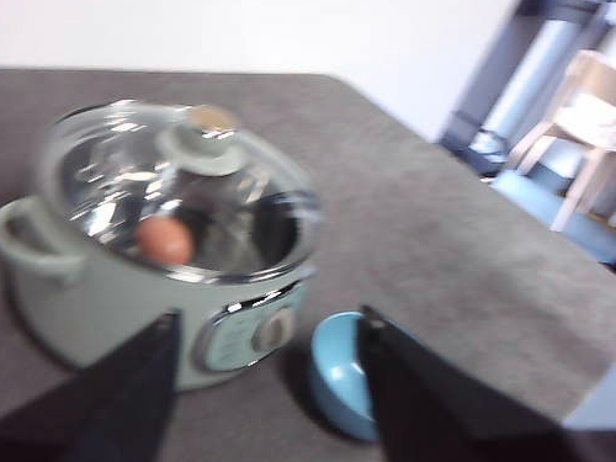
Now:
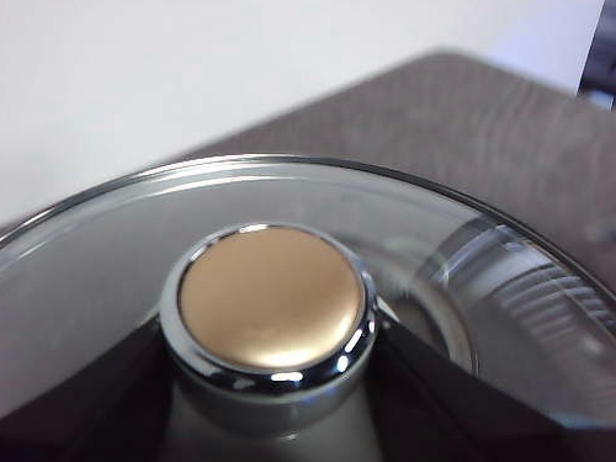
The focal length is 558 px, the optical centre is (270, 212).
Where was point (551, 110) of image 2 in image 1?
[404, 143]
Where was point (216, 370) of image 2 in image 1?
moved
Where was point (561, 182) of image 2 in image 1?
[400, 190]
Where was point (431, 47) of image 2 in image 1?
[325, 71]
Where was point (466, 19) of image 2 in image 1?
[358, 60]
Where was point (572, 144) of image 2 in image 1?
[414, 169]
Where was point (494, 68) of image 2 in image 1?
[370, 103]
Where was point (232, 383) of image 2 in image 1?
moved
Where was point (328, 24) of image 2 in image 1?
[251, 8]
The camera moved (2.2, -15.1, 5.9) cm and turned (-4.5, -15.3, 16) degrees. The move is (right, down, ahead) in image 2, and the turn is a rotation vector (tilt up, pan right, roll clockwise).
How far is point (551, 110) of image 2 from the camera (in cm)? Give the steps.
Match in image 1: (404, 143)
Lens distortion: small
Without the rotation = (404, 143) rotated by (4.5, 15.3, -16) degrees = (543, 28)
Disparity in y = 28 - 110 = -82 px
Pixels from centre = 28 - 212 = -184 px
Depth = (focal length * move down - pixels from centre * move ahead) / disparity = (558 * (-15.1) - (-184) * 5.9) / (-82) = (-8425.8 - (-1085.6)) / (-82) = -7340.2 / (-82) = 89.5 cm
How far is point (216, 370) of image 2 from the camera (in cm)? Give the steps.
Match in image 1: it moved, so can't triangulate
Depth by eye: about 9.2 cm
